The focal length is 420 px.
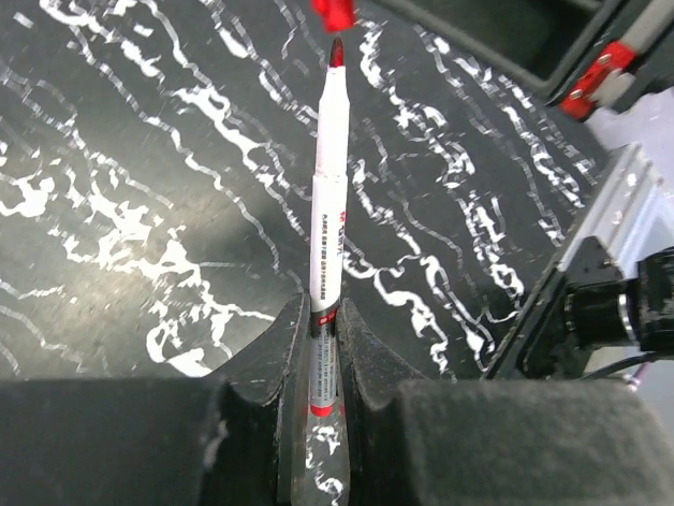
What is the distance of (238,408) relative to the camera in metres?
0.042

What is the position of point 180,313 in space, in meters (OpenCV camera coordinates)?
(-0.098, 0.038, 0.261)

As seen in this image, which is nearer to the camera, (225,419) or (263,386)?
(225,419)

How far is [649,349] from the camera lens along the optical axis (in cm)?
35.0

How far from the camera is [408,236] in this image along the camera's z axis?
1.175ft

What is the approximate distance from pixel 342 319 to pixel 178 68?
0.257 m

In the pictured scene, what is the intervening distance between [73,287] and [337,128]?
0.666 ft

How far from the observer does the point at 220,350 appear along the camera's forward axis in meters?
0.267

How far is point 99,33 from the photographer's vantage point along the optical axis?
0.274 meters

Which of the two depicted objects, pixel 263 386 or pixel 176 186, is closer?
pixel 263 386

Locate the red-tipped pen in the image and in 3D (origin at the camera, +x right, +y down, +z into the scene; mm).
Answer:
(327, 199), at (-3, -15, 120)

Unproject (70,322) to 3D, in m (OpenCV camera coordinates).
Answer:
(-0.150, 0.039, 0.232)

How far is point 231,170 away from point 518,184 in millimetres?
302

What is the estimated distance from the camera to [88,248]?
0.801 feet

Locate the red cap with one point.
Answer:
(334, 8)

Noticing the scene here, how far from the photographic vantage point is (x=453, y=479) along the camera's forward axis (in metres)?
0.030

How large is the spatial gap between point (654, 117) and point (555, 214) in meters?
0.217

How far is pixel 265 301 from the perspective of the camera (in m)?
0.288

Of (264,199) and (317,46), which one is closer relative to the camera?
(264,199)
